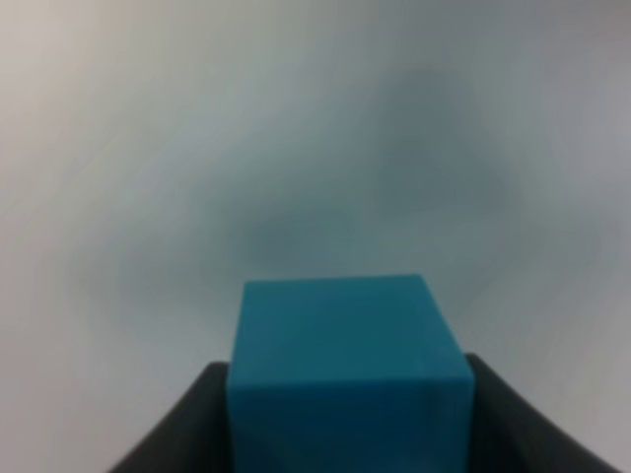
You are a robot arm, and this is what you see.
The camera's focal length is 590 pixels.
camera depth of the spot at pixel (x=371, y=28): 16 cm
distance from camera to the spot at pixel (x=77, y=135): 16 cm
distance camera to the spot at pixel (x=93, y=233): 17 cm
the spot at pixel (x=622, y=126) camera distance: 19 cm
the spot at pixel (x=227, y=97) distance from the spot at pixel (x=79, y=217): 5 cm
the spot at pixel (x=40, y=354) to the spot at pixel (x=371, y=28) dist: 13 cm
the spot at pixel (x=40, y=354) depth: 18 cm
